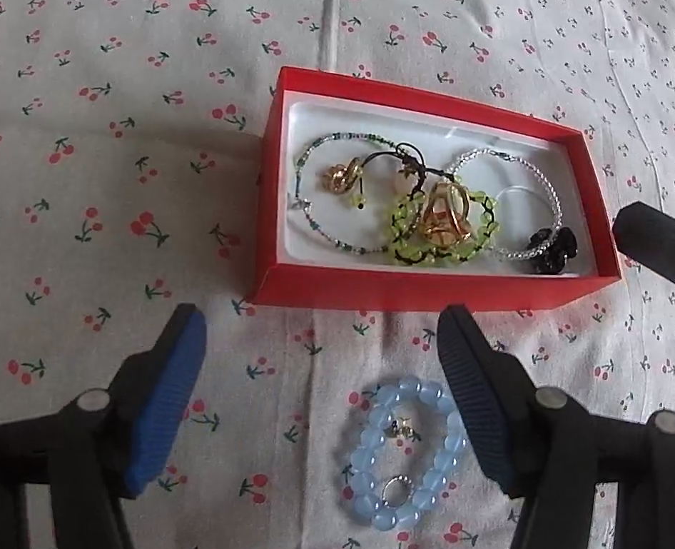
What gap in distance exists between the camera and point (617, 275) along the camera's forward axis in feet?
0.638

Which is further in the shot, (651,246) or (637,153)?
(637,153)

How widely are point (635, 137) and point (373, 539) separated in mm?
368

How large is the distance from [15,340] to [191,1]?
0.220 m

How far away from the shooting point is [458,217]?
0.183 meters

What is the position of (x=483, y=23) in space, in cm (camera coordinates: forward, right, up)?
(29.0, 11.8, 19.1)

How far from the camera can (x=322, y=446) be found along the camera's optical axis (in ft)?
0.612

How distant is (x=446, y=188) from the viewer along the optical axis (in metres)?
0.179

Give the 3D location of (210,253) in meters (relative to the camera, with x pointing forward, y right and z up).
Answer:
(0.193, -0.057, 0.009)

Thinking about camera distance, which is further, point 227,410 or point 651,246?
point 227,410

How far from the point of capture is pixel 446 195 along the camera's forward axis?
18.0 centimetres

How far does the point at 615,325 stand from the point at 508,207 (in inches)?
4.73

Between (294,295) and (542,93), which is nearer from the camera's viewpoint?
(294,295)

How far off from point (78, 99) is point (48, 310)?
11.5 cm

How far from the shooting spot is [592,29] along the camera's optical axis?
34.1cm

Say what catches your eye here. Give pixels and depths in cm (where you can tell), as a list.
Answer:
- light blue bead bracelet [374, 467]
- green bead bracelet [480, 218]
- black hair clip [551, 248]: 19.8 cm
- red jewelry box [265, 210]

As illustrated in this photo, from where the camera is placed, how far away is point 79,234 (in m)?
0.176

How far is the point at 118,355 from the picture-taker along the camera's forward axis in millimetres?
170
